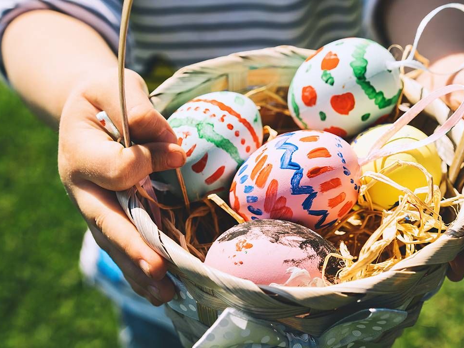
Question: What's the minimum gripper opening that fits around the yellow egg located at [402, 172]? (Unit: m) Just the number.
Answer: 0.044

Question: Compute the depth of the yellow egg located at [402, 172] in camera coordinates. (Unit: m) Just the number.
Answer: 0.394

Question: What depth does the camera see the white egg with green and orange stripes located at [344, 87] at? (Unit: m) Just the number.
Answer: 0.410

